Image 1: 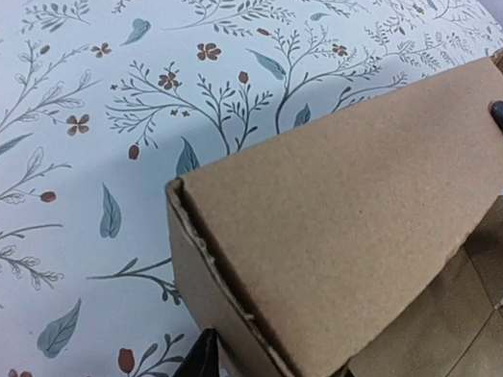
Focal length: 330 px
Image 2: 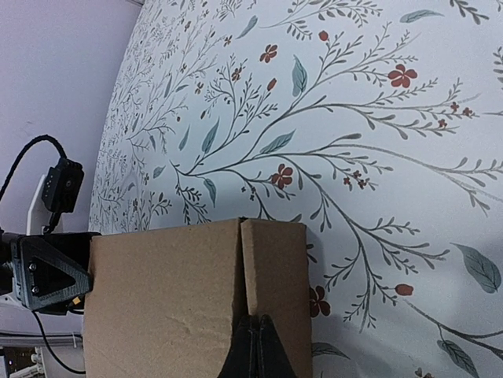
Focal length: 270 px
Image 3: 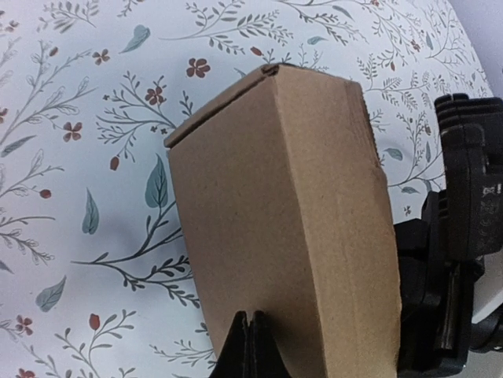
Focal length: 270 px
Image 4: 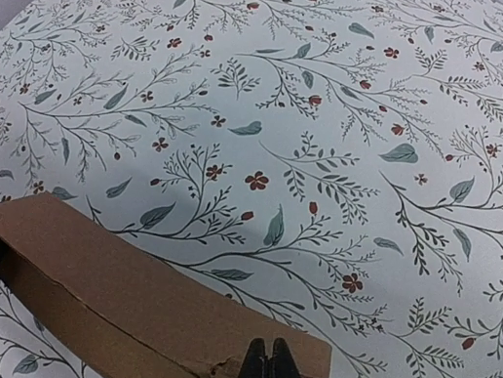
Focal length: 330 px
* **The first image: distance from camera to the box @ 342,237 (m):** 0.066
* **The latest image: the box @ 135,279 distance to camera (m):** 0.128
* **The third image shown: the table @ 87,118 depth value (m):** 0.144
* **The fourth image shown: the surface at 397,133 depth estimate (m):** 0.264
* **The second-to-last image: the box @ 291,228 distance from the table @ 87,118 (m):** 0.143
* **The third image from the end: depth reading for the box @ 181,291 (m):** 0.119
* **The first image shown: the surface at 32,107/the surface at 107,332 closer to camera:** surface at 107,332
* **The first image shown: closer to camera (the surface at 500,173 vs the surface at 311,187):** surface at 311,187
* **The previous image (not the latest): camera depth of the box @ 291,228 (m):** 0.075
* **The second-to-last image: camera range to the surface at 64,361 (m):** 0.122
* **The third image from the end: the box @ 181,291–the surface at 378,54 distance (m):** 0.158
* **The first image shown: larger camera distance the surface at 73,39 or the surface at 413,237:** surface at 73,39
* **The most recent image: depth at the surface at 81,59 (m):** 0.350
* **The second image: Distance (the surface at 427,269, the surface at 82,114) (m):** 0.746
